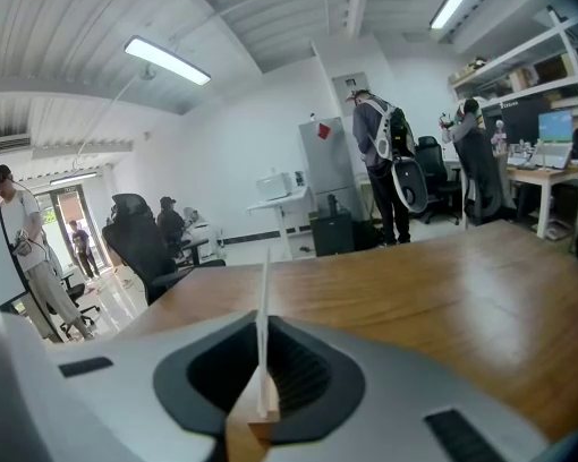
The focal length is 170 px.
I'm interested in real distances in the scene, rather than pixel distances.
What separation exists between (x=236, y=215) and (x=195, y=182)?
1042 mm

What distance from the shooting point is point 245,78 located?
84.60 inches

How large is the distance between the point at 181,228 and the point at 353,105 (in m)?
3.070

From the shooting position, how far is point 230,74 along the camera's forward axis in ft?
6.554

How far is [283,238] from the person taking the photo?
1791mm

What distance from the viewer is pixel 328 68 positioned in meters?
1.830

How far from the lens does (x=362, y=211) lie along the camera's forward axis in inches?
84.65

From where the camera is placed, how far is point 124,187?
3203mm

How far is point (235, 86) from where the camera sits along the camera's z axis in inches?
87.10

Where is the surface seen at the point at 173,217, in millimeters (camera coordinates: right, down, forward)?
(-1767, -191, 2269)

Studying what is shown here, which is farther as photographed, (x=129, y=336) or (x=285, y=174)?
(x=285, y=174)

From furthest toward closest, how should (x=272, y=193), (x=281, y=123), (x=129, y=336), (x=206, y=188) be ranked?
1. (x=206, y=188)
2. (x=281, y=123)
3. (x=272, y=193)
4. (x=129, y=336)

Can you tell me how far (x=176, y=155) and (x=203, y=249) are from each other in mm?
1986

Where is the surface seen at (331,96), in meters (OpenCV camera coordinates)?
(0.676, -1.926, 2.081)

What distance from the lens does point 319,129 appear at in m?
1.790

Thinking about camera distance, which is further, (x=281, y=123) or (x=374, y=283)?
(x=281, y=123)

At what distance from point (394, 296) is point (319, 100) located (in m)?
2.767

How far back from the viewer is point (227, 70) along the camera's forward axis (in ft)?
6.230

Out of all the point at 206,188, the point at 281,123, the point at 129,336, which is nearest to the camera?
the point at 129,336

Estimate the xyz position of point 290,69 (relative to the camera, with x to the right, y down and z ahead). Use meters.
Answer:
(0.114, -2.486, 2.036)

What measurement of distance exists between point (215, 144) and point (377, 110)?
98.02 inches

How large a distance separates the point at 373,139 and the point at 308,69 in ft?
6.056

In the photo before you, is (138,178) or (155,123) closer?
(155,123)
